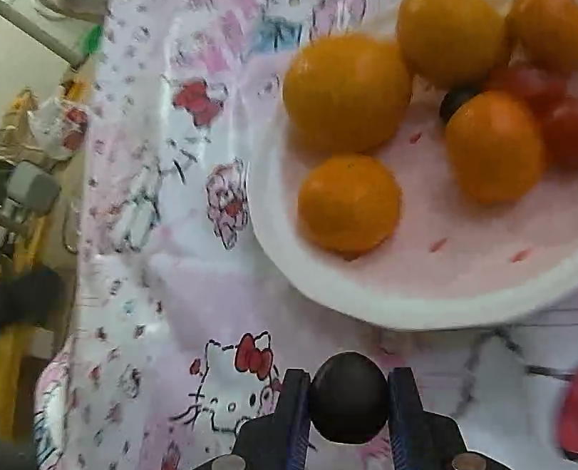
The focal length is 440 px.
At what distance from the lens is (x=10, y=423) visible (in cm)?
108.3

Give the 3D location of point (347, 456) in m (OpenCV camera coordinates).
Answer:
(0.022, 0.091, 0.165)

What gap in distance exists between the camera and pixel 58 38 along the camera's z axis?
2.173m

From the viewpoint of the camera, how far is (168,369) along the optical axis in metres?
0.225

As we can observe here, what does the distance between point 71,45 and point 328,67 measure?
106.33 inches

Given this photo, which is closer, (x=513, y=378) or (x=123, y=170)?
(x=513, y=378)

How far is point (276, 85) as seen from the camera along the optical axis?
0.267m

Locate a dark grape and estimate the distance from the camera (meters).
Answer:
(348, 398), 0.109 meters

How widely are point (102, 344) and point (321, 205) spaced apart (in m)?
0.169

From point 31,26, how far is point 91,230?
2.426 m

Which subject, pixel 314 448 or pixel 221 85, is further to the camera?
pixel 221 85

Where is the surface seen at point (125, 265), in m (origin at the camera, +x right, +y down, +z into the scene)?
(-0.106, 0.018, 0.270)

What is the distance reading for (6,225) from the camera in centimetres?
124.7

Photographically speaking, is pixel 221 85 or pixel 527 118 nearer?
pixel 527 118

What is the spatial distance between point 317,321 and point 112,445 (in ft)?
0.469

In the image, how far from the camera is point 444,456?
76mm

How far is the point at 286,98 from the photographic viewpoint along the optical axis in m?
0.211

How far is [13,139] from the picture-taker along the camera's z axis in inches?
66.84
